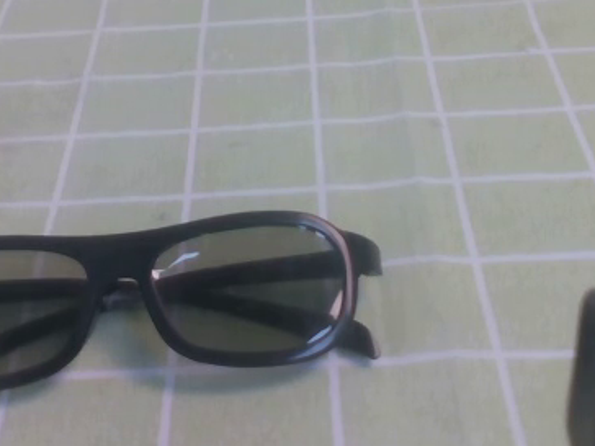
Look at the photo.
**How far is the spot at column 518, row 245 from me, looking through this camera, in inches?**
13.1in or so.

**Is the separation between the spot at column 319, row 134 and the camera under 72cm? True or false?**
True

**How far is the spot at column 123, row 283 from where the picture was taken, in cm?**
About 32.3cm.

